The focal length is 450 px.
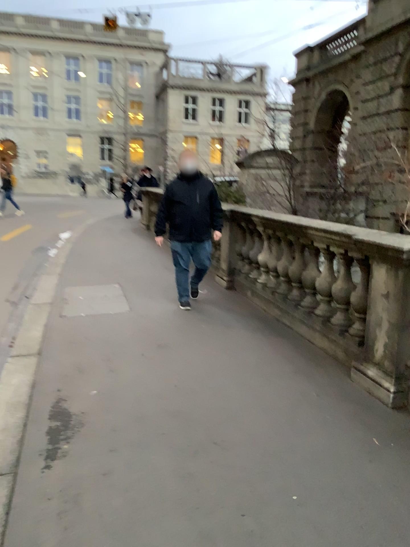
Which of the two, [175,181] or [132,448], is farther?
[175,181]

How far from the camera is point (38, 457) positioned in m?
2.39

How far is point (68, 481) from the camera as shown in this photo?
2.20m

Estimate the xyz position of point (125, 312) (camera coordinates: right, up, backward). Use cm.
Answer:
(-84, -48, -488)

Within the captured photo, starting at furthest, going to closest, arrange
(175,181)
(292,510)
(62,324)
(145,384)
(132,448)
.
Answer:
1. (175,181)
2. (62,324)
3. (145,384)
4. (132,448)
5. (292,510)

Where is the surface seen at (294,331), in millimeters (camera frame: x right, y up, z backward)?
(857, -603, -4277)

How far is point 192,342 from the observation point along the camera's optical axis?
4.00 meters

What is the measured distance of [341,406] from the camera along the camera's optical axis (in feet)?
9.48

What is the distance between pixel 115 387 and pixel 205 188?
254cm

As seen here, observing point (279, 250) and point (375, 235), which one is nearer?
point (375, 235)

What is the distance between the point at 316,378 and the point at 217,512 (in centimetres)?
154

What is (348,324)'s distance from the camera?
3.62m

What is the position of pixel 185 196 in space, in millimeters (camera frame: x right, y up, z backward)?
(-197, 760, -4848)

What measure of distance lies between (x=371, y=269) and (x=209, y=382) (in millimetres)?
1376

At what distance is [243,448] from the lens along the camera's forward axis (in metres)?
2.44

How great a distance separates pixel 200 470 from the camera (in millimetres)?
2271

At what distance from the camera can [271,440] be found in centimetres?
252

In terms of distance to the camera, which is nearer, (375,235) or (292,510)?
(292,510)

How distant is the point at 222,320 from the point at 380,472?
100.0 inches

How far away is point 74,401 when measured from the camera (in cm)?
294

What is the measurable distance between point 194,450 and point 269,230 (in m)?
2.95

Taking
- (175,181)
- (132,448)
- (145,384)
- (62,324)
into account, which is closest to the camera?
(132,448)

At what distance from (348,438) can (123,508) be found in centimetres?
129
